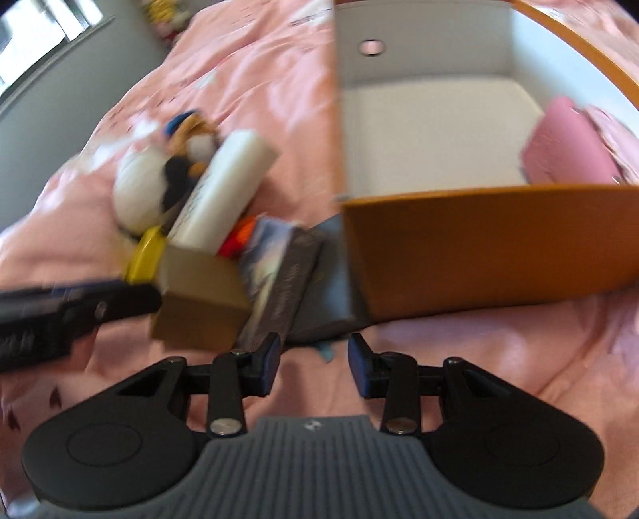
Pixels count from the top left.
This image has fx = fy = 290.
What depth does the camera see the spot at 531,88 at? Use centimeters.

I'd estimate 22.6 centimeters.

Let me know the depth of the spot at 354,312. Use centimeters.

Looks like 16.5 centimeters.

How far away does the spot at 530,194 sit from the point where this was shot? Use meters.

The depth is 0.070 meters.

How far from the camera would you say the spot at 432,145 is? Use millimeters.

The depth is 238 millimeters.

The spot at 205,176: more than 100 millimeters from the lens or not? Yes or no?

Yes

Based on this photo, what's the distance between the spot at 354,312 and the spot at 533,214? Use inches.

Roughly 4.3 inches in a straight line.

